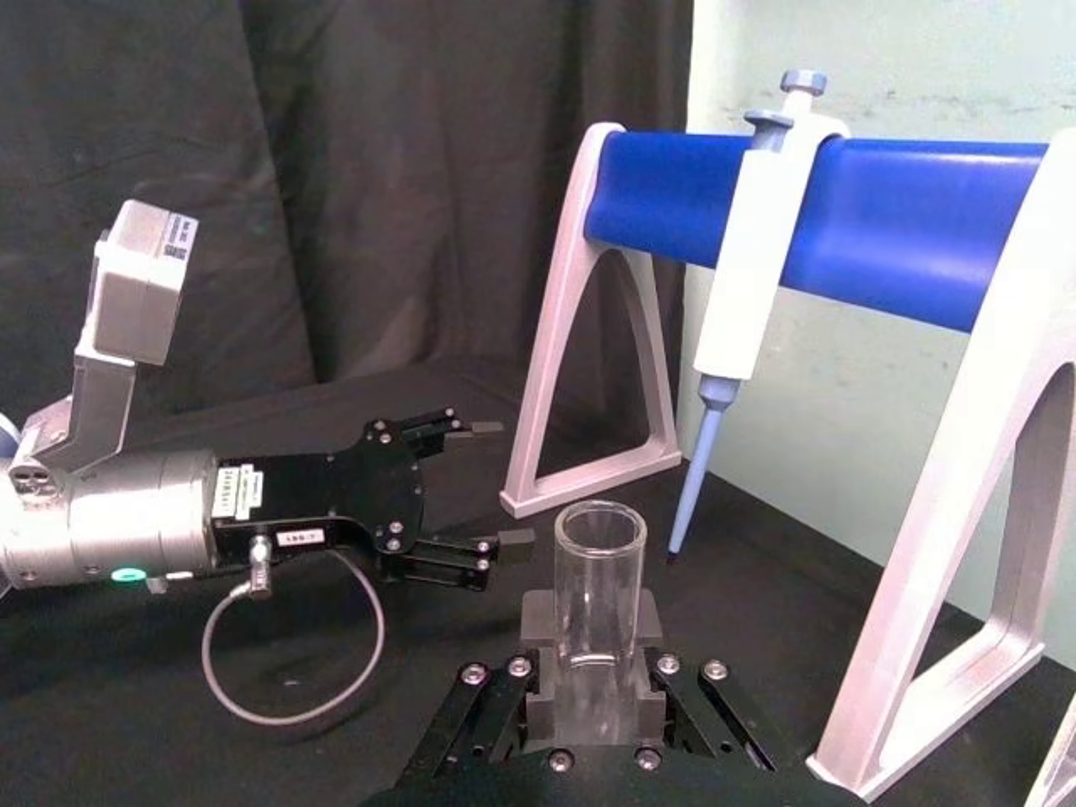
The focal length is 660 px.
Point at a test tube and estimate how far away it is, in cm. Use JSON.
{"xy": [599, 533], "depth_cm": 14.4}
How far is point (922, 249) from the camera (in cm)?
26.0
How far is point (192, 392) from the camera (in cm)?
67.0
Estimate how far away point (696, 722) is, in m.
0.127
